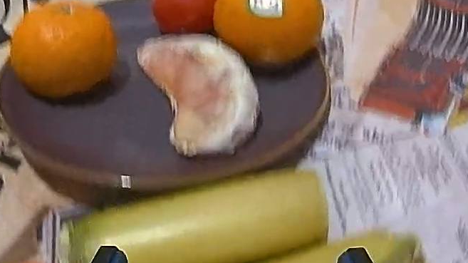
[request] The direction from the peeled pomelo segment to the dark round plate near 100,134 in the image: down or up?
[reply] down
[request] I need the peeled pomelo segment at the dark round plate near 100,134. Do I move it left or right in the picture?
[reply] left
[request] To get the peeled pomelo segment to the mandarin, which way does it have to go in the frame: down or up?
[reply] up
